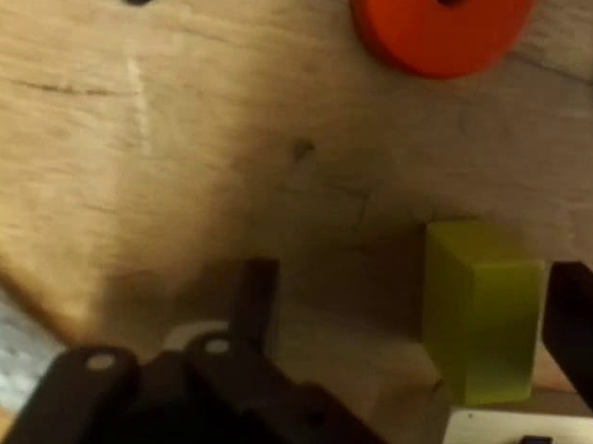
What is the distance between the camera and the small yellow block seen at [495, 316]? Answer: approx. 13.5 cm
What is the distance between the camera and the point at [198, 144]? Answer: approx. 14.6 cm
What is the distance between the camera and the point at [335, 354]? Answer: approx. 16.5 cm
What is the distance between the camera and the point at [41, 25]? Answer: approx. 13.4 cm
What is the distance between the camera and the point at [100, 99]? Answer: approx. 14.0 cm
